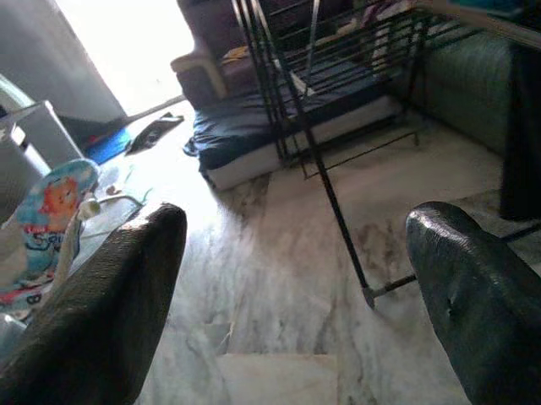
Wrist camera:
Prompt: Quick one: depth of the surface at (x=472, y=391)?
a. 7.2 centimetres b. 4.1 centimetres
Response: a

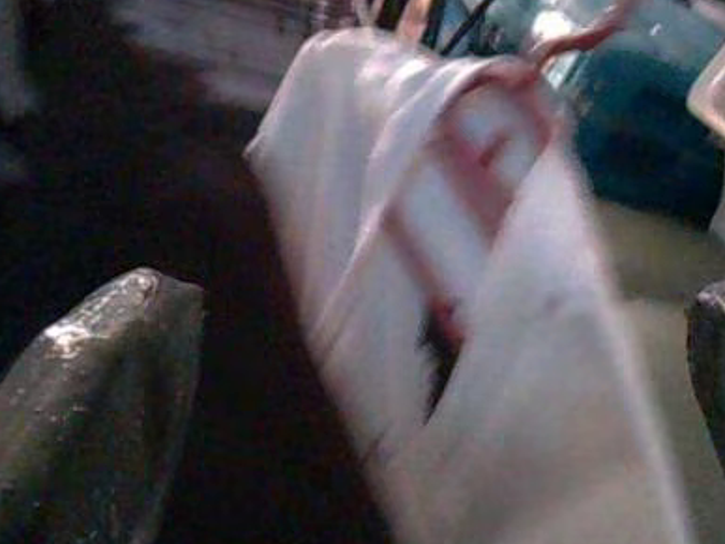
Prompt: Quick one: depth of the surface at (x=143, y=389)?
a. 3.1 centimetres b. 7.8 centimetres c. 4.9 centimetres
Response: b

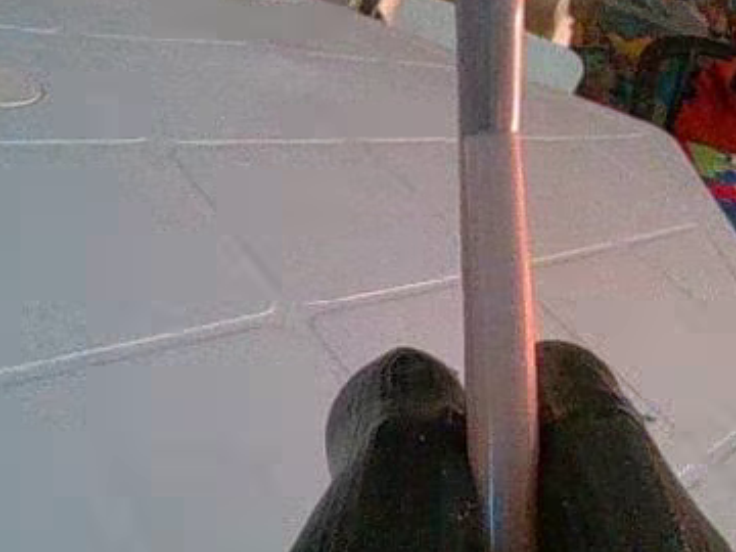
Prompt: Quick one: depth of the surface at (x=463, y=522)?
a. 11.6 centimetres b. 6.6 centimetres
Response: b

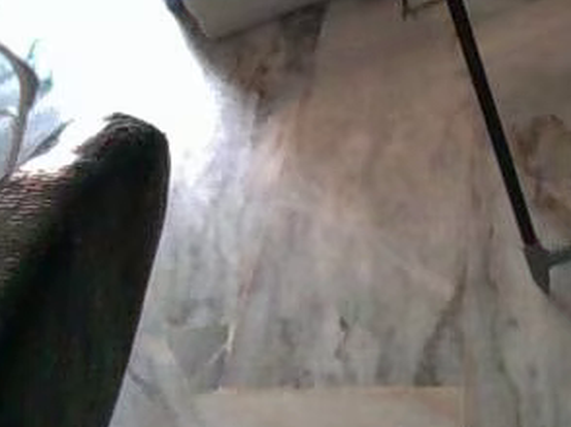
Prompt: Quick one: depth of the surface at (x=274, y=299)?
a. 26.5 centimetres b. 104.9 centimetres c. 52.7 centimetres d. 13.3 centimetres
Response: b

